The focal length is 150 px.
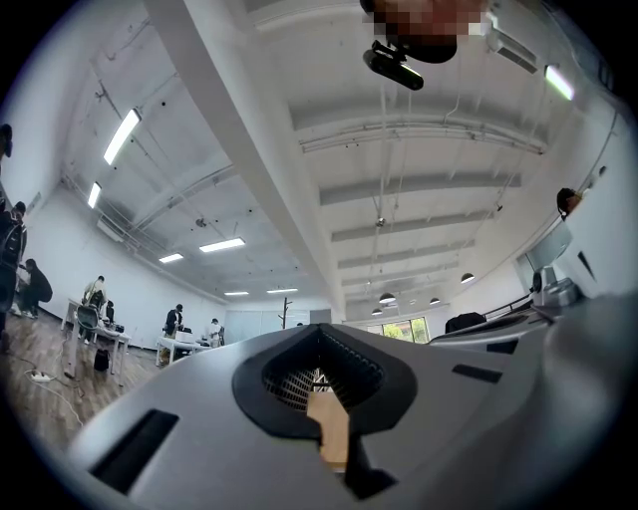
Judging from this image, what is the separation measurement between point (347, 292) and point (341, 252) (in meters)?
2.812

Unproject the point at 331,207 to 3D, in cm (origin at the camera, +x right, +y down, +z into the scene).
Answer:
(29.3, -100.4, 326.9)

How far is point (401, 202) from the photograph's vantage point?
3.186 meters

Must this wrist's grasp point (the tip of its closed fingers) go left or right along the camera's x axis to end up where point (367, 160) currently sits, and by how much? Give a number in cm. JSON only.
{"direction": "right", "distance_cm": 83.5}

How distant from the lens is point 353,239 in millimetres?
4099

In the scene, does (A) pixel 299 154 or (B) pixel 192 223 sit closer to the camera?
(A) pixel 299 154

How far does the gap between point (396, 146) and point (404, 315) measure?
662.7 cm

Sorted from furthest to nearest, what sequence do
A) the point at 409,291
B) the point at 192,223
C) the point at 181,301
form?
1. the point at 409,291
2. the point at 181,301
3. the point at 192,223

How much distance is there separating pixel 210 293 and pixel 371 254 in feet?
22.123

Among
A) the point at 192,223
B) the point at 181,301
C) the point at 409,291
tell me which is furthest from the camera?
the point at 409,291

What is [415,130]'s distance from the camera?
1.666 m

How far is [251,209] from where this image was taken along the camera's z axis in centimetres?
314.0

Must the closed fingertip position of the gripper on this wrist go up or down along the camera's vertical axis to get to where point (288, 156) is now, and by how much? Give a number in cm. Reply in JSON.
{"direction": "up", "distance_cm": 106.8}

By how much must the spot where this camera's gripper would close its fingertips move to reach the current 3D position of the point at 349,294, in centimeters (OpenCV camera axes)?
(146.4, 192.8, 680.7)

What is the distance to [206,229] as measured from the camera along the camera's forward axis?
11.742 ft

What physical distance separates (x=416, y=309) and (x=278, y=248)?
6594 millimetres

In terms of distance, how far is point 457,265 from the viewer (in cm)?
531.7

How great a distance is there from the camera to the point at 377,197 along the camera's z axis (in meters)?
2.825

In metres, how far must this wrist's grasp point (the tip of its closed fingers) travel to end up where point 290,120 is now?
2.329

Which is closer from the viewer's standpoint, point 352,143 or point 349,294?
point 352,143

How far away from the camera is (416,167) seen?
2365 millimetres

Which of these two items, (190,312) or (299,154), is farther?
(190,312)

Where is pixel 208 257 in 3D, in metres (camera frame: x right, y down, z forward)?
(-3.951, 0.176, 4.758)

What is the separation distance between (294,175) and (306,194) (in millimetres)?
444

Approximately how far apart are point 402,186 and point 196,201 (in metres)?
4.406

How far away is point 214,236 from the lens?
12.619 feet

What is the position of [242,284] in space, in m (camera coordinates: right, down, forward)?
(-3.624, 1.529, 6.722)
